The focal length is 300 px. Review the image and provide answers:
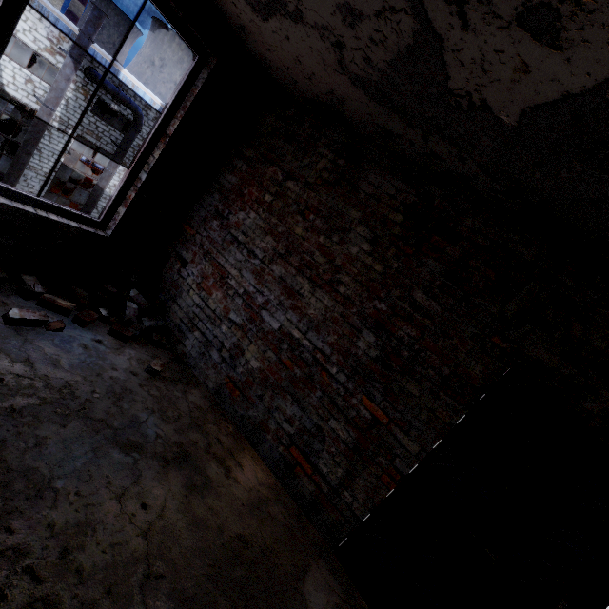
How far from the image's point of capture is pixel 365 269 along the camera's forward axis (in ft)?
9.55

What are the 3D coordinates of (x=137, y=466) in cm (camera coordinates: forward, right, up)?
(221, -121, -118)

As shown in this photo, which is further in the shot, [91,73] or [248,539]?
[91,73]

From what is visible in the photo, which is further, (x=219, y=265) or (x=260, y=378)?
(x=219, y=265)

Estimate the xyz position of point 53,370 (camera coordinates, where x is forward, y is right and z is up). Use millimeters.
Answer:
(2420, -1993, -526)

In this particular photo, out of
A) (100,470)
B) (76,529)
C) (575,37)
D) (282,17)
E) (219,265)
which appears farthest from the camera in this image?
(219,265)

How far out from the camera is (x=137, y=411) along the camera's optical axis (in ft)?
8.57

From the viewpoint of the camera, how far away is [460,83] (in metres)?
1.68

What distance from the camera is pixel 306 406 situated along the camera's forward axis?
2980mm

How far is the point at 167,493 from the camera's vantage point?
7.18ft

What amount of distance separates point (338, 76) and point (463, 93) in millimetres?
1159

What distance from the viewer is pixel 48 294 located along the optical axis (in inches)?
117

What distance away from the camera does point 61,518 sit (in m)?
1.69

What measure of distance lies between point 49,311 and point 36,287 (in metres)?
0.27

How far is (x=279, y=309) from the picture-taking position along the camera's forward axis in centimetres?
324

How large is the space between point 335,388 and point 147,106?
24377 millimetres

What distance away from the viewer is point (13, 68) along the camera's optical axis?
15031 mm

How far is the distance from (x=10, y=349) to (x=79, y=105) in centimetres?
2212

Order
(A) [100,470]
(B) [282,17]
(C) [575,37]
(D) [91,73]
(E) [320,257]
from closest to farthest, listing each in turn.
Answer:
(C) [575,37] < (A) [100,470] < (B) [282,17] < (E) [320,257] < (D) [91,73]

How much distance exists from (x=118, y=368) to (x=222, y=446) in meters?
1.23

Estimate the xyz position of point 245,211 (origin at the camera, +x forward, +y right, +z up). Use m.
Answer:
(3.58, -0.69, 1.09)

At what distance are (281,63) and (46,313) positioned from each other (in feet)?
10.5
